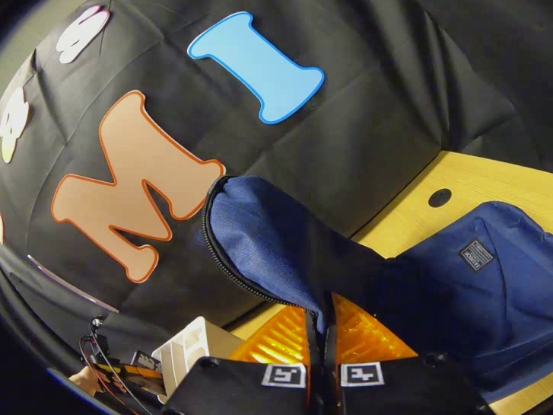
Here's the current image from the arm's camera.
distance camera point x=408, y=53 About 0.39 m from the camera.
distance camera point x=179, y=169 About 0.43 m from the camera.
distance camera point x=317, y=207 About 0.49 m from the camera.
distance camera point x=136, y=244 About 0.45 m from the camera.
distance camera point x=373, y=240 About 0.50 m from the camera.
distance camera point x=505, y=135 About 0.40 m from the camera.
